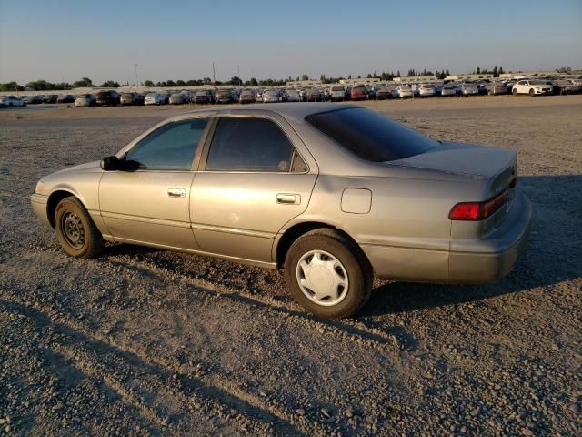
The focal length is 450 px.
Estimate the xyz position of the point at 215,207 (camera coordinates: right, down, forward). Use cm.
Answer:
(-63, -10, 380)

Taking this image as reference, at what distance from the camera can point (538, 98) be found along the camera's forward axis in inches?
1302

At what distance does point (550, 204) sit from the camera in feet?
19.7

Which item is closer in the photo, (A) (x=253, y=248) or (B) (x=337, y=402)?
(B) (x=337, y=402)

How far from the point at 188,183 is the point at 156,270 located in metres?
1.09

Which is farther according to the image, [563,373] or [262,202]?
[262,202]

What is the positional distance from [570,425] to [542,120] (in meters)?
17.1

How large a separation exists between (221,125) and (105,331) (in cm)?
192

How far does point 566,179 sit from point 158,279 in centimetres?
646

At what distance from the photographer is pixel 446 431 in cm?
229

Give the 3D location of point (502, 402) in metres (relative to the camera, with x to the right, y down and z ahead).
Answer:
(1.16, 1.01, 2.48)

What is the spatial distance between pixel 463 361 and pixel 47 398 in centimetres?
254

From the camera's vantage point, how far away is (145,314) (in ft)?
12.0

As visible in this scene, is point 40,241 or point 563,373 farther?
point 40,241

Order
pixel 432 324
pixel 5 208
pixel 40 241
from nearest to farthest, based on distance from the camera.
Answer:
pixel 432 324 → pixel 40 241 → pixel 5 208

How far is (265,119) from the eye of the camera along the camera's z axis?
375 centimetres

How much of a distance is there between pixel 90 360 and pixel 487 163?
3.10 m

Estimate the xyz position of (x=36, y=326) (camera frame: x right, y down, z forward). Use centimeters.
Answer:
(-196, 83, 350)

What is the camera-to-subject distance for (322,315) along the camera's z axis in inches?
136

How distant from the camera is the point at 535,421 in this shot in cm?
233

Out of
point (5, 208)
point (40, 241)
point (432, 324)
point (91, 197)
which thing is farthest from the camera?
point (5, 208)

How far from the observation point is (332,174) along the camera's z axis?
3.30 m

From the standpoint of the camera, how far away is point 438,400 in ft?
8.30
